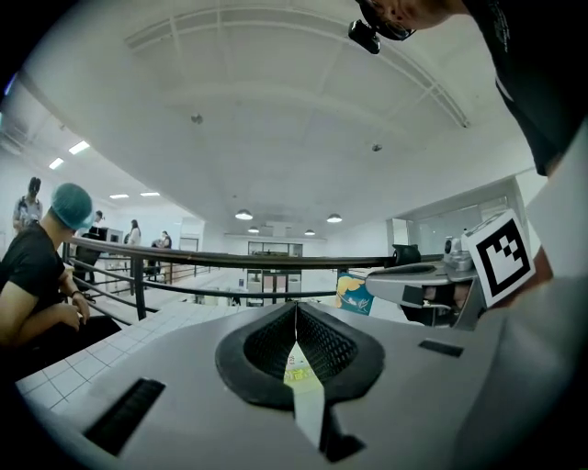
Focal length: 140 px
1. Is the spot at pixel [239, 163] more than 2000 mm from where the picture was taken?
Yes
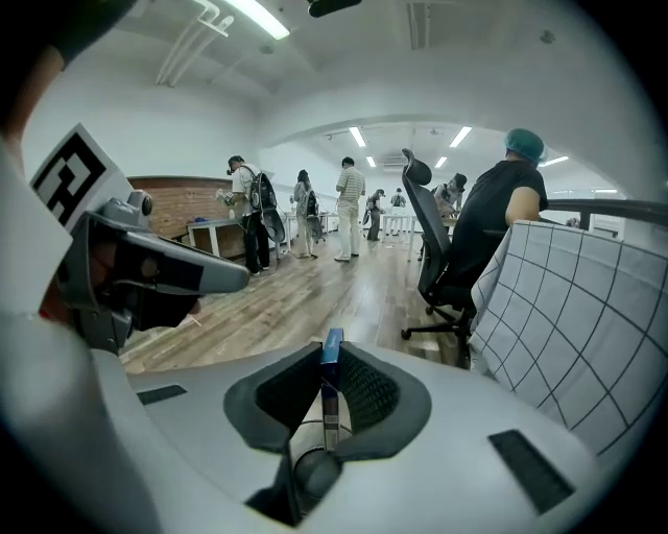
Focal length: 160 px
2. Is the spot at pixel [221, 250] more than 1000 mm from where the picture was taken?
Yes
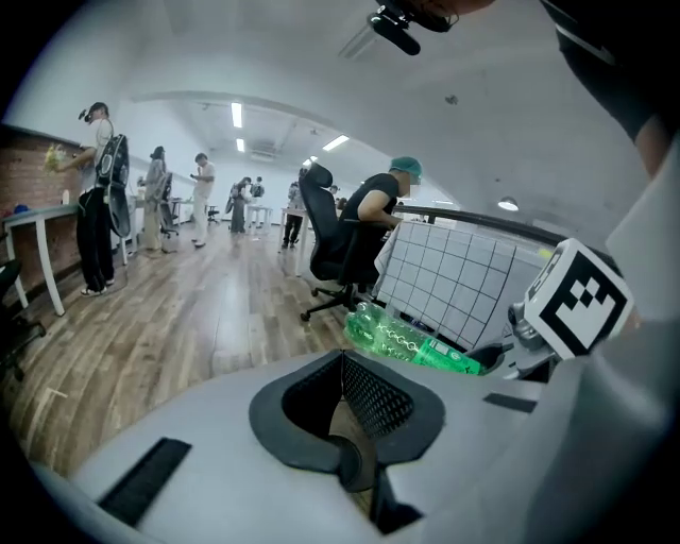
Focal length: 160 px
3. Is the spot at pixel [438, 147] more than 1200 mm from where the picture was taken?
Yes
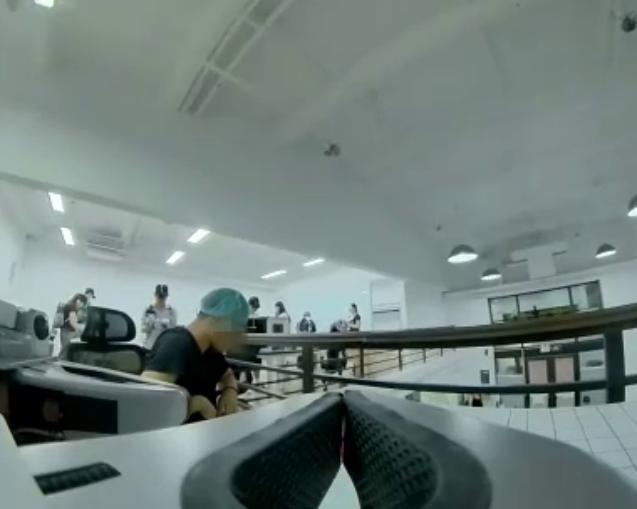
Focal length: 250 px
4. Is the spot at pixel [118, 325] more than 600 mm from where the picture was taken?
Yes
